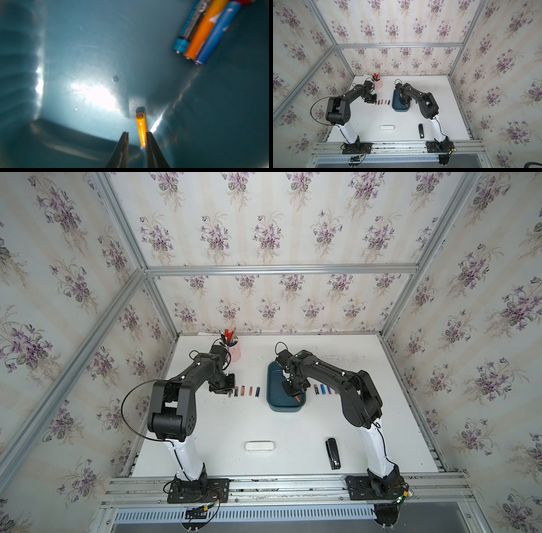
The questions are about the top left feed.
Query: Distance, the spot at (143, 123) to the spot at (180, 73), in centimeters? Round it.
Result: 6 cm
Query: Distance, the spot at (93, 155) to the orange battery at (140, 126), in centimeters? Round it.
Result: 8 cm
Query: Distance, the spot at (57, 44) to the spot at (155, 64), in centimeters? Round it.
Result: 9 cm
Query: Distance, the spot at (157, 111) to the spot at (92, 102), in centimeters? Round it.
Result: 7 cm
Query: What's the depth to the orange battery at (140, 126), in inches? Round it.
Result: 4 in
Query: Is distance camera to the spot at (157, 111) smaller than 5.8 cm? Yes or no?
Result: No
